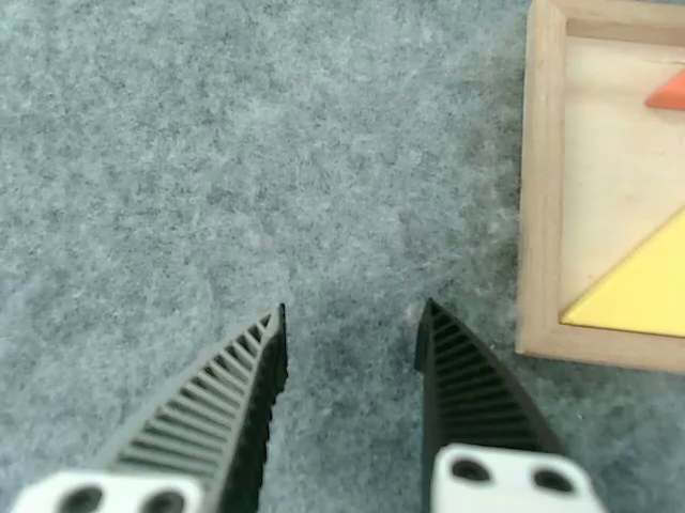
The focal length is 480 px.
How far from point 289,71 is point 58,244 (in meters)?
0.095

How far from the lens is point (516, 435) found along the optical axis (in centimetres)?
8.6

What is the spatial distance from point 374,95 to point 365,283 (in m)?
0.065

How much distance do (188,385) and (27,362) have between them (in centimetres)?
8.3

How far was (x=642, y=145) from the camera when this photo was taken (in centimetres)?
15.7

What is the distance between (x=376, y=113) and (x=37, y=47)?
12.1 centimetres

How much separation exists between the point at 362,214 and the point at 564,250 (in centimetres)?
6.4

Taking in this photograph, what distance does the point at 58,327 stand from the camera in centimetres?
15.0

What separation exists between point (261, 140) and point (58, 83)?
7.3 centimetres

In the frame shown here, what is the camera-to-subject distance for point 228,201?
0.158 metres

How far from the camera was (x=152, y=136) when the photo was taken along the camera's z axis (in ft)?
0.533

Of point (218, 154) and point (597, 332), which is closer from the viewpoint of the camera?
point (597, 332)

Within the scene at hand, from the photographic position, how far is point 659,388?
145 millimetres

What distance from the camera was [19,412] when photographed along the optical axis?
0.476 ft

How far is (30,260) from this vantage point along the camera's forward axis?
154 millimetres

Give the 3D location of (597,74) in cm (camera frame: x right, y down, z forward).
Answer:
(8.5, -6.2, 16.2)

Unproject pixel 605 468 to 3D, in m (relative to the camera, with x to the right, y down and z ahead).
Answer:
(0.076, 0.060, 0.140)

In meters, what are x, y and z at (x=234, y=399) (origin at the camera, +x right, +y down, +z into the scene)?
(-0.021, 0.028, 0.096)

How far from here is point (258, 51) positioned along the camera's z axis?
169mm
